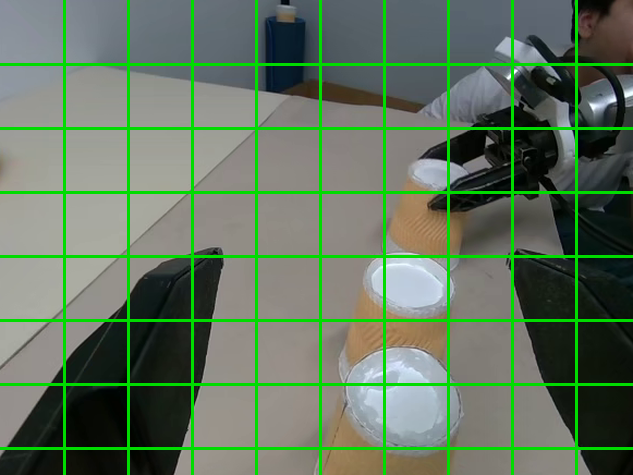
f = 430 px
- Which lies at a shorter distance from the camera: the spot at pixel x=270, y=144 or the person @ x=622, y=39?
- the spot at pixel x=270, y=144
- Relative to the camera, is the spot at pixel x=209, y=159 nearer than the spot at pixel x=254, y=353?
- no
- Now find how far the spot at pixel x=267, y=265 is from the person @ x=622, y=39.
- 697mm
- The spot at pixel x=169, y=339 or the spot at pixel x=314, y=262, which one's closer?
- the spot at pixel x=169, y=339
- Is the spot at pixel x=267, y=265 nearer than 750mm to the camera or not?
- yes
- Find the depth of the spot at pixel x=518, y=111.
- 359mm
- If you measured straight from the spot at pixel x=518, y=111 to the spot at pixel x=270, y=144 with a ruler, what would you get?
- 309mm
